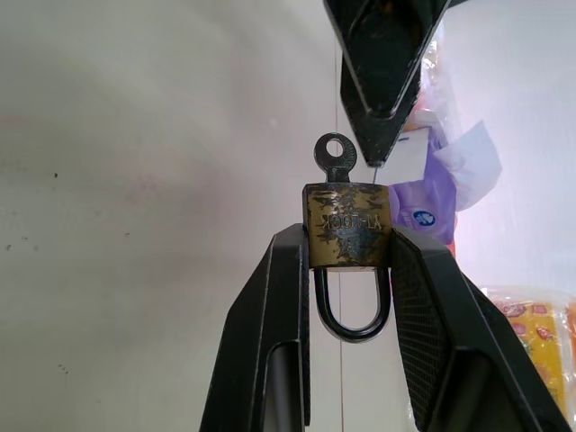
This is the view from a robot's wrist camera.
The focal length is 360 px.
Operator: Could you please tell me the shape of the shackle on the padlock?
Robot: U-shaped
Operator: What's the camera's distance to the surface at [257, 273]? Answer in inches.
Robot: 2.9 inches
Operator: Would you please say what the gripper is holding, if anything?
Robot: The gripper is holding a worn padlock with a key in it.
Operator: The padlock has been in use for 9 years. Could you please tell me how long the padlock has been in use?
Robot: 9 years
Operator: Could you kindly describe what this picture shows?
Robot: Black gripper fingers hold a worn brass-coloured padlock with a key in it above a pale surface, with colourful plastic packages off to the right.
